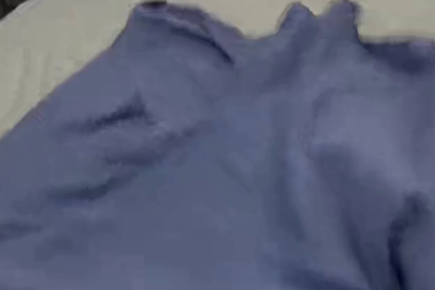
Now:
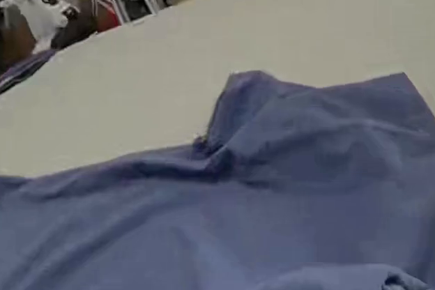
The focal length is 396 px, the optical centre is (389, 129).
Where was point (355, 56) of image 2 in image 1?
out of view
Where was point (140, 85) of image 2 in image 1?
out of view
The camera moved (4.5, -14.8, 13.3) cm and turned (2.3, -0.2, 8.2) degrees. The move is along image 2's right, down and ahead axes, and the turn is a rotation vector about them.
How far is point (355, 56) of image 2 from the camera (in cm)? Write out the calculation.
Match in image 1: out of view, so can't triangulate
Depth ≈ 43.7 cm
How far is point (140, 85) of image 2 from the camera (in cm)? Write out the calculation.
Match in image 1: out of view, so can't triangulate
Depth ≈ 54.0 cm
